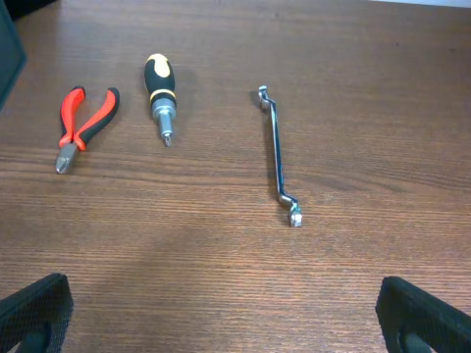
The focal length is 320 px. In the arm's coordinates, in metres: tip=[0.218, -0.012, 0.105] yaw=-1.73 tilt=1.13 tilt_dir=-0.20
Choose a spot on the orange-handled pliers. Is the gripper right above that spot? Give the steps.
Orange-handled pliers: pixel (75, 141)
Going straight down, the gripper lands: below the image
Error right in the image ≈ -0.122 m
Error up in the image ≈ 0.164 m
Image right, in the arm's axes = (cos(yaw), sin(yaw)) = (cos(-1.73), sin(-1.73)) = (-0.159, -0.987)
Image up, in the arm's axes = (-sin(yaw), cos(yaw)) = (0.987, -0.159)
Move = error right × image right + error up × image up = -0.122 × (-0.159, -0.987) + 0.164 × (0.987, -0.159) = (0.181, 0.094) m
Goal = tip + move = (0.218, -0.012) + (0.181, 0.094) = (0.399, 0.082) m
Length of the move = √(0.181² + 0.094²) = 0.204 m
Lined up (within 0.02 m)? 0.204 ≥ 0.02, so no
